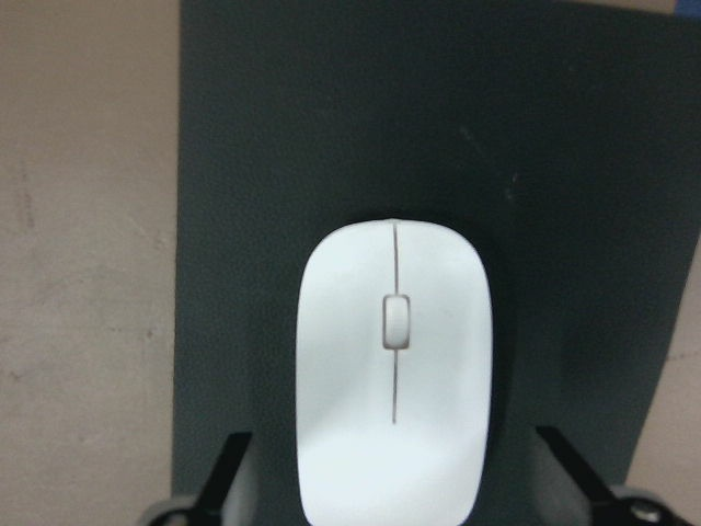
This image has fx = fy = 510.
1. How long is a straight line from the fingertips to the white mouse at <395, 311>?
approx 4.6cm
